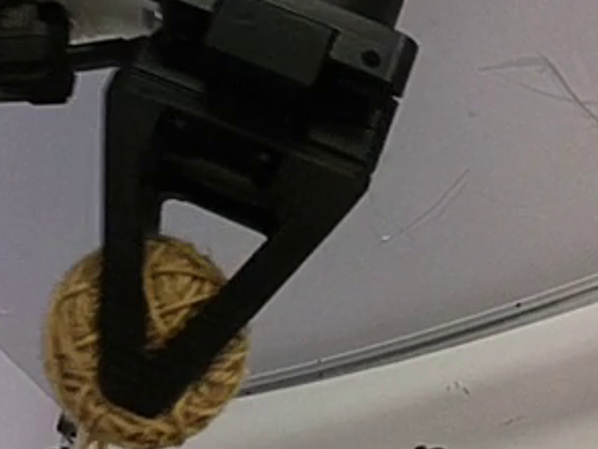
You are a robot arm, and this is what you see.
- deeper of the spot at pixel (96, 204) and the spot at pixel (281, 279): the spot at pixel (96, 204)
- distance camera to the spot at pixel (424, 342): 636mm
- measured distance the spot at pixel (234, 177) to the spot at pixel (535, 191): 440mm
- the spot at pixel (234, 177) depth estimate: 169mm
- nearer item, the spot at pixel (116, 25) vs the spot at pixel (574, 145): the spot at pixel (116, 25)
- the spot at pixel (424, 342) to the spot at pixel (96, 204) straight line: 321mm
